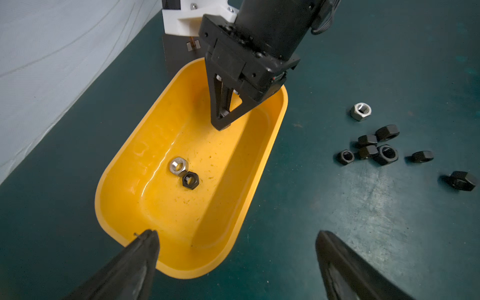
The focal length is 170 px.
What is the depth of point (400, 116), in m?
0.261
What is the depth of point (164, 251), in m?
0.175
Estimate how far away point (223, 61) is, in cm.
13.0
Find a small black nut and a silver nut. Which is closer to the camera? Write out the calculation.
Small black nut: at (369, 151), depth ≈ 22.3 cm
Silver nut: at (360, 110), depth ≈ 26.8 cm
Depths: 22.3 < 26.8
Answer: small black nut
